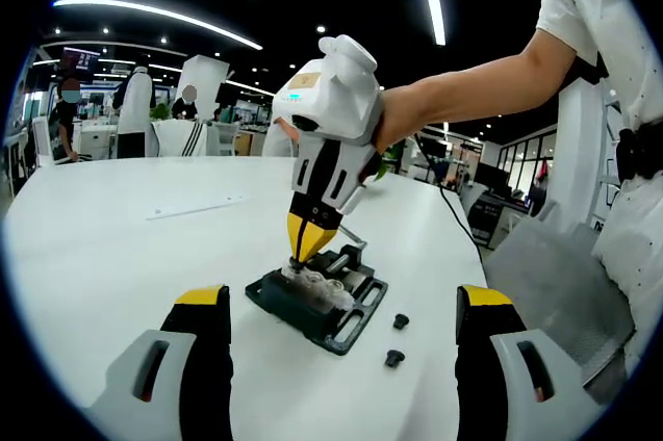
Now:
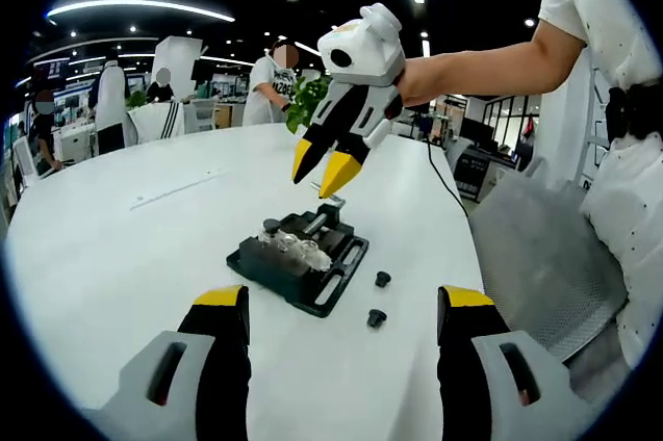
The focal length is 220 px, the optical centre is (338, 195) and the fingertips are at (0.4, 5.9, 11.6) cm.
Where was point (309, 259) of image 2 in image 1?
[334, 298]
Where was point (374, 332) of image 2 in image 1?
[391, 372]
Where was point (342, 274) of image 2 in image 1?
[362, 314]
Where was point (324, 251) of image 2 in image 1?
[348, 291]
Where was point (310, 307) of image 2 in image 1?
[329, 344]
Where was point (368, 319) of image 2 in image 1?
[387, 359]
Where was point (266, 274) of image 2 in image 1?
[288, 308]
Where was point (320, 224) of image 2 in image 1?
[342, 264]
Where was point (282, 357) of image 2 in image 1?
[300, 390]
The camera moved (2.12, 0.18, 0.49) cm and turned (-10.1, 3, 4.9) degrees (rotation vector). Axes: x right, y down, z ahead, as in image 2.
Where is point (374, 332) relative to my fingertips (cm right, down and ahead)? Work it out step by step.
Match in image 1: (391, 372)
Lens distortion: too large to triangulate
Estimated depth ≈ 19.1 cm
Right of the camera ≈ 3.6 cm
Down from the camera ≈ 14.0 cm
From the fingertips = (right, down, depth) - fingertips = (3.6, 14.0, 19.1) - (0.4, 5.9, 11.6) = (3.2, 8.1, 7.5) cm
Between the fingers? no
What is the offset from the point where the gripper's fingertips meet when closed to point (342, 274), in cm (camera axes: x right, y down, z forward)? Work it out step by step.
Match in image 1: (362, 314)
Lens distortion: too large to triangulate
Estimated depth ≈ 25.8 cm
Right of the camera ≈ 0.5 cm
Down from the camera ≈ 9.6 cm
From the fingertips = (right, down, depth) - fingertips = (0.5, 9.6, 25.8) - (0.4, 5.9, 11.6) = (0.1, 3.7, 14.2) cm
Between the fingers? no
